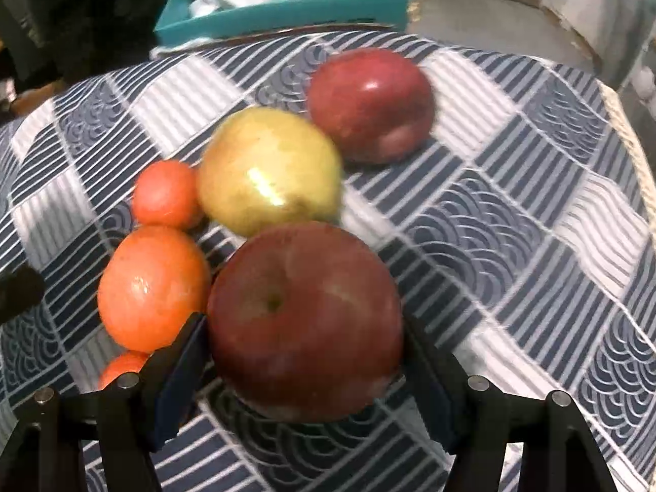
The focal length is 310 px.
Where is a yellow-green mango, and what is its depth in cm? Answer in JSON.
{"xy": [269, 169], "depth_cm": 13.2}
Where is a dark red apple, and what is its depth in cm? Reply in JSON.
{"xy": [305, 316], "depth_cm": 8.7}
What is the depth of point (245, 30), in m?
0.344
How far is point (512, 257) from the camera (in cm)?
15.2
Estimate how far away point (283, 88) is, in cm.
21.2
